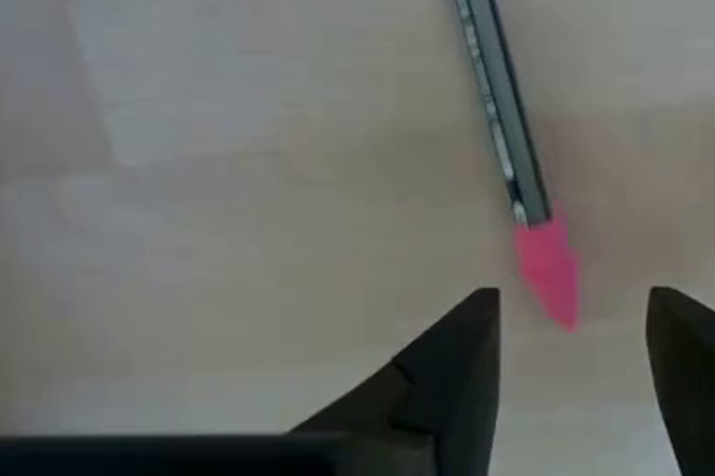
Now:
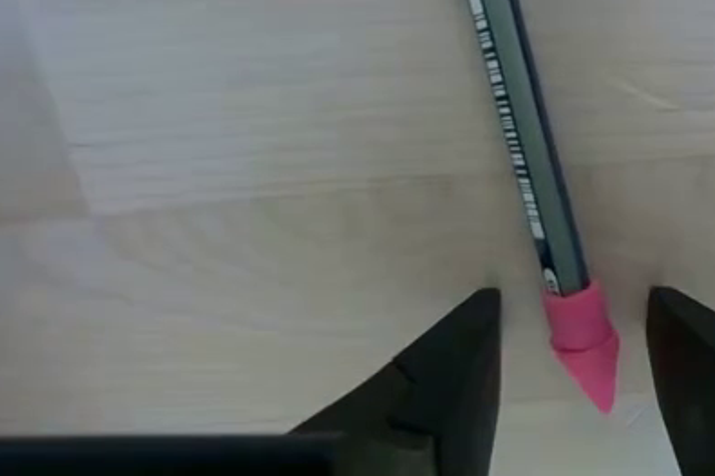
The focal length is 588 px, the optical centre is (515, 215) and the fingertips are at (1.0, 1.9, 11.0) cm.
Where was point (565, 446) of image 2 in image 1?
[535, 362]
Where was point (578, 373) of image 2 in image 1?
[543, 291]
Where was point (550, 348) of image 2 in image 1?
[519, 273]
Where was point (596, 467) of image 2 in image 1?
[563, 382]
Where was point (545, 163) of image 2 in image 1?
[512, 113]
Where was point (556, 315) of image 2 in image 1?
[525, 244]
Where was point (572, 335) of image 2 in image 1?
[538, 260]
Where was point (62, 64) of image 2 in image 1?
[96, 33]
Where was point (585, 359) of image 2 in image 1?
[550, 284]
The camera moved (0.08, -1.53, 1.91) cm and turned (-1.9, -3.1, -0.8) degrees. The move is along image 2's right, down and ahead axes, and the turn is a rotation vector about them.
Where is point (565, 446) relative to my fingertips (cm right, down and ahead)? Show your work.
Same point in image 1: (535, 362)
Lens distortion: small
Corrected for the turn = (535, 362) rotated by (1.9, 3.1, 0.8) degrees = (565, 342)
Parallax in y = 342 - 446 = -104 px
Pixels from centre = 342 - 215 = 127 px
Depth = (focal length * move down - pixels from centre * move ahead) / parallax = (588 * (-1.53) - 127 * 1.91) / (-104) = (-899.64 - 242.57) / (-104) = -1142.21 / (-104) = 11.0 cm
Right of the camera = (x - centre x) * depth / focal length = (565 - 515) * 11.0 / 588 = 0.9 cm
Down from the camera = (y - centre y) * depth / focal length = (446 - 215) * 11.0 / 588 = 4.3 cm
From the fingertips = (right, down, depth) - fingertips = (0.9, 4.3, 11.0) - (1.0, 1.9, 11.0) = (-0.1, 2.4, 0.0) cm
Would the fingertips close on that exact spot? no
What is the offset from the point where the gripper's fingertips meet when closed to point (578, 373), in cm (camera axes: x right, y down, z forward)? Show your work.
Same point in image 1: (543, 291)
Lens distortion: small
Corrected for the turn = (543, 291) rotated by (1.9, 3.1, 0.8) degrees = (574, 272)
Parallax in y = 272 - 373 = -101 px
Pixels from centre = 272 - 215 = 57 px
Depth = (focal length * move down - pixels from centre * move ahead) / parallax = (588 * (-1.53) - 57 * 1.91) / (-101) = (-899.64 - 108.87) / (-101) = -1008.51 / (-101) = 10.0 cm
Right of the camera = (x - centre x) * depth / focal length = (578 - 515) * 10.0 / 588 = 1.1 cm
Down from the camera = (y - centre y) * depth / focal length = (373 - 215) * 10.0 / 588 = 2.7 cm
From the fingertips = (right, down, depth) - fingertips = (1.1, 2.7, 10.0) - (1.0, 1.9, 11.0) = (0.1, 0.8, -1.0) cm
Would the fingertips close on that exact spot? yes
